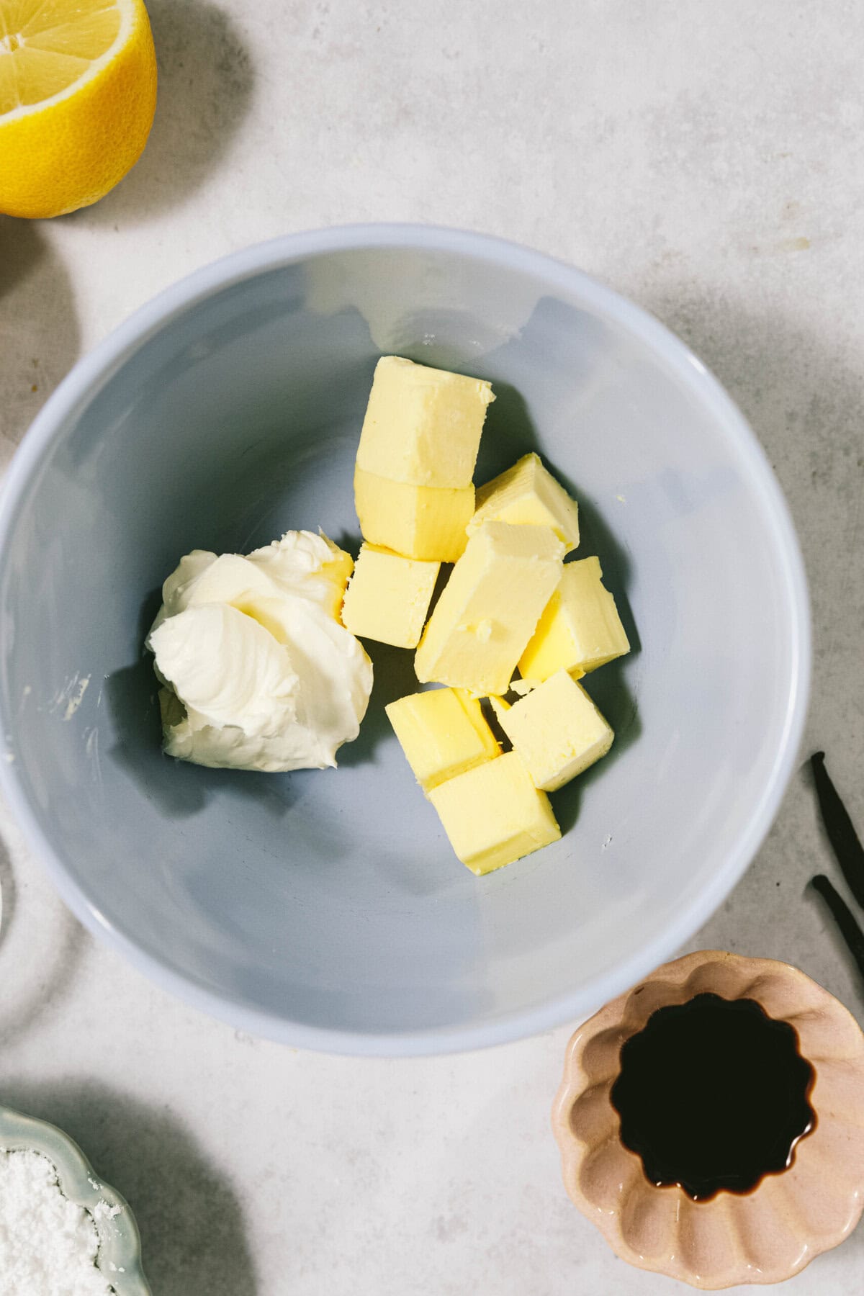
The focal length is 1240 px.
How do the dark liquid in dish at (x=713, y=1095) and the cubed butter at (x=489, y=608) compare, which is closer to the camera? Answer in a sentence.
I'd say the cubed butter.
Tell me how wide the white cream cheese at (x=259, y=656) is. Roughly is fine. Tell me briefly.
6 centimeters
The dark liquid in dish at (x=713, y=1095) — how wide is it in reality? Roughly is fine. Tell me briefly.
6 centimeters, roughly.
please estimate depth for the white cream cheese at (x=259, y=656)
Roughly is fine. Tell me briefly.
32 centimeters.
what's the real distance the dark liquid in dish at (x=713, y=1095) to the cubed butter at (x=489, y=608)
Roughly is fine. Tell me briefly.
About 17 centimeters, straight-line.
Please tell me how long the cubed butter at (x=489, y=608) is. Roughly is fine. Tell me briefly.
About 5 centimeters.
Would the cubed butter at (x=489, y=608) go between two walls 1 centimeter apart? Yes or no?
No.
